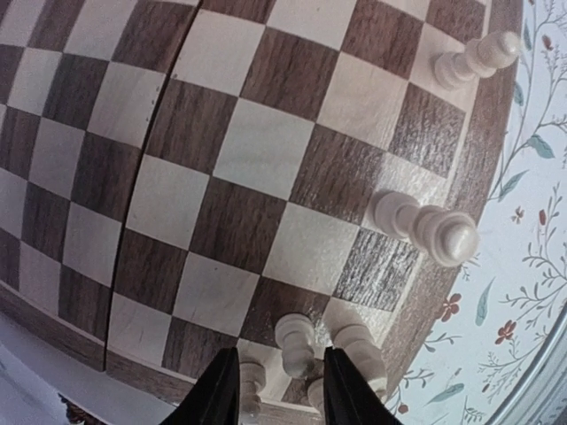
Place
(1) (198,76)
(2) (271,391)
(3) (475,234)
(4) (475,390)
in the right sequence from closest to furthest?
(3) (475,234), (1) (198,76), (2) (271,391), (4) (475,390)

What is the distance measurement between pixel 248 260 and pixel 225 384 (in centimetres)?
4.9

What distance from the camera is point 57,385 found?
11.1cm

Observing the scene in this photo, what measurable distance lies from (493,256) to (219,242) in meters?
0.150

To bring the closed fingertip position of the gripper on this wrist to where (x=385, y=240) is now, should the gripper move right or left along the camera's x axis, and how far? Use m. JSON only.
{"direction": "right", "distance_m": 0.041}

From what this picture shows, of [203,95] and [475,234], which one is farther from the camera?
[203,95]

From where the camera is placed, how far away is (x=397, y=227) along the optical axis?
9.9 centimetres

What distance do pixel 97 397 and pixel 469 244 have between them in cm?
18.6

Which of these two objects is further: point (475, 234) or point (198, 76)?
point (198, 76)

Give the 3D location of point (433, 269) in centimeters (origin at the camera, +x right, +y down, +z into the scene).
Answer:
(6.6, 2.7, 11.8)

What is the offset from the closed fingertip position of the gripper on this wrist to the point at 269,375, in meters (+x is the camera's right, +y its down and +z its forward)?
(-0.005, 0.024, 0.029)

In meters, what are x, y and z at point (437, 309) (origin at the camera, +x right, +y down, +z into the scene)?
(0.072, 0.046, 0.121)

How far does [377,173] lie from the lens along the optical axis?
0.363 feet

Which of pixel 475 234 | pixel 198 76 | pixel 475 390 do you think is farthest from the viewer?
pixel 475 390

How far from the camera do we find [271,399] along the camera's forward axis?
125mm

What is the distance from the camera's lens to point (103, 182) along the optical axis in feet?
0.353

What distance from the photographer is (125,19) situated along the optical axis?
0.098m

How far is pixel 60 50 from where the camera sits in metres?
0.098

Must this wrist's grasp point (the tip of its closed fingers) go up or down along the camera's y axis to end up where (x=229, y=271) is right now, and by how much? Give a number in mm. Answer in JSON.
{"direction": "up", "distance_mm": 27}

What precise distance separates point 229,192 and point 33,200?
97 mm

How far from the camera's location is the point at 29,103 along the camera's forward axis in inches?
3.99

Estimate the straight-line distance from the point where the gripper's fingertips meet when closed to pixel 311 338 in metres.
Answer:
0.020

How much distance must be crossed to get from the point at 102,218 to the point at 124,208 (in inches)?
0.47

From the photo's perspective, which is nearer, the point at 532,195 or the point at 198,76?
the point at 198,76

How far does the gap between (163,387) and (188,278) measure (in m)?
0.064

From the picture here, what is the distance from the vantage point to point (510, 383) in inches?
6.35

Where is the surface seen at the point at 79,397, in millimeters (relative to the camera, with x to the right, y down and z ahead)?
(-108, 101, 115)
